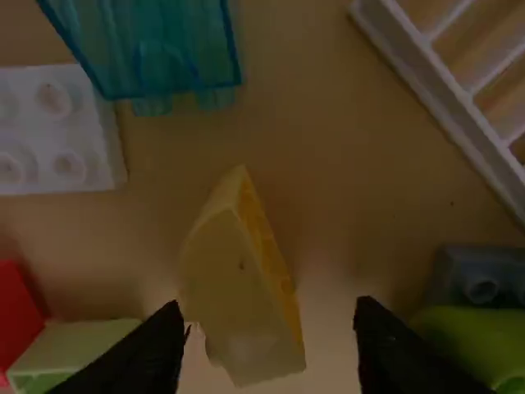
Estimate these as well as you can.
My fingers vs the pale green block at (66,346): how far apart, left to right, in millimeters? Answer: Left by 64 millimeters
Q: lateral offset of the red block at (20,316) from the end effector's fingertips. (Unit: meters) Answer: Left by 0.079 meters
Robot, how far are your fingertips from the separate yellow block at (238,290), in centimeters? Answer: 3.0 centimeters
